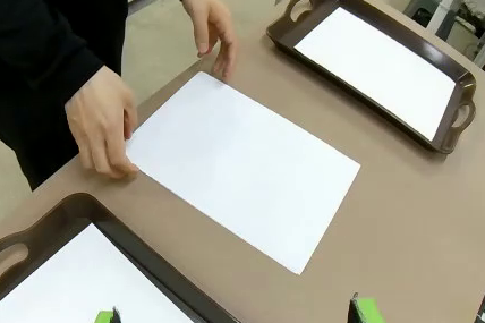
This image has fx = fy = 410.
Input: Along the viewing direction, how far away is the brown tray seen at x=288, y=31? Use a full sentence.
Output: The camera is separated from the brown tray seen at x=288, y=31 by 0.728 m.
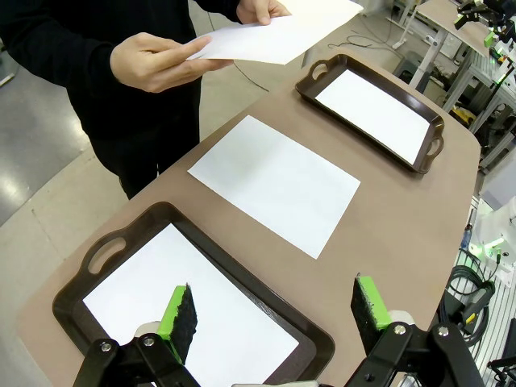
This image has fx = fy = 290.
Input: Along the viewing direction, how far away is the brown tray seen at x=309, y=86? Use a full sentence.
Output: The camera is separated from the brown tray seen at x=309, y=86 by 0.725 m.
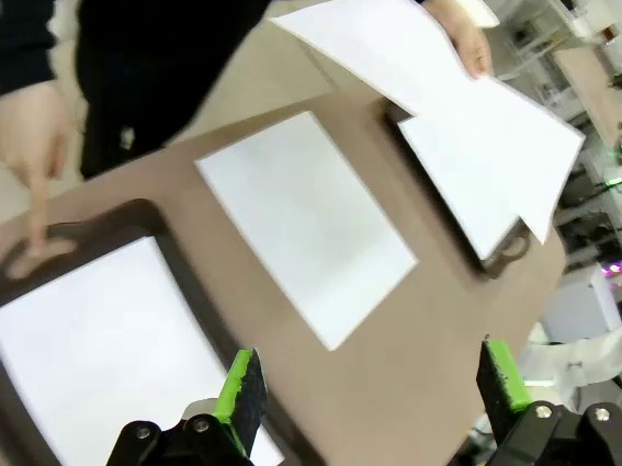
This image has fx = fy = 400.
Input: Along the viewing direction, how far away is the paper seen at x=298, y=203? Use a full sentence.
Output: The camera is separated from the paper seen at x=298, y=203 by 0.537 m.
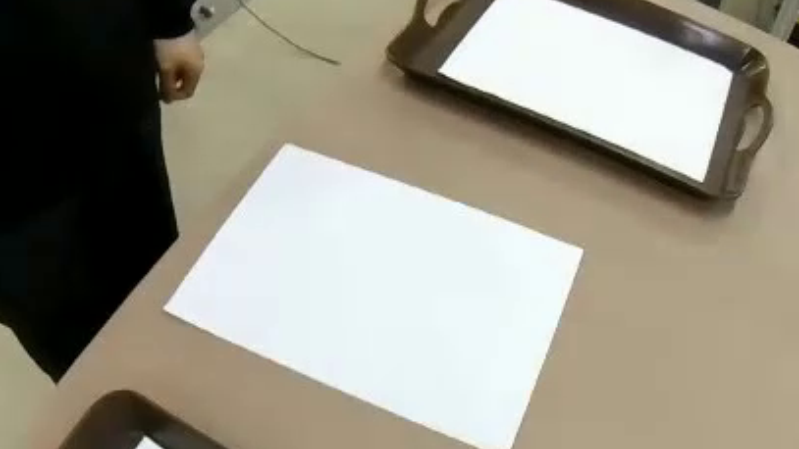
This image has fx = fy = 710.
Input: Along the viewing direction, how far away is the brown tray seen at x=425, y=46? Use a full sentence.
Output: The camera is separated from the brown tray seen at x=425, y=46 by 0.745 m.
